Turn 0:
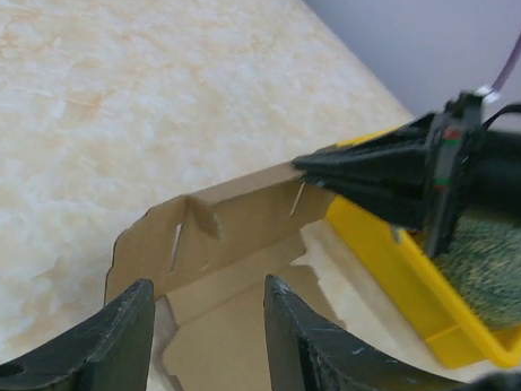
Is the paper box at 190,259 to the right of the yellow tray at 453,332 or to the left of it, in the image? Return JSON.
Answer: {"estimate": "left"}
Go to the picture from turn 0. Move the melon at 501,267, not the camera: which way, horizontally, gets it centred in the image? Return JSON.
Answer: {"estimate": "left"}
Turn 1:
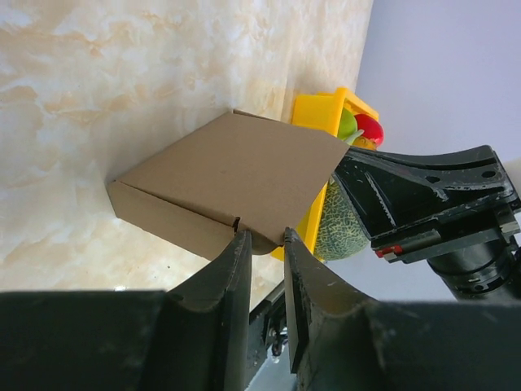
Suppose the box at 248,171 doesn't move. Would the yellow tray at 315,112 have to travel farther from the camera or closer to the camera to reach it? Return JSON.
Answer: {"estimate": "closer"}
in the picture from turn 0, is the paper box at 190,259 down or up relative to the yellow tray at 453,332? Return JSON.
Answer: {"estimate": "up"}
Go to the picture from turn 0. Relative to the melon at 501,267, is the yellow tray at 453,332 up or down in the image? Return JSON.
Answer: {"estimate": "down"}
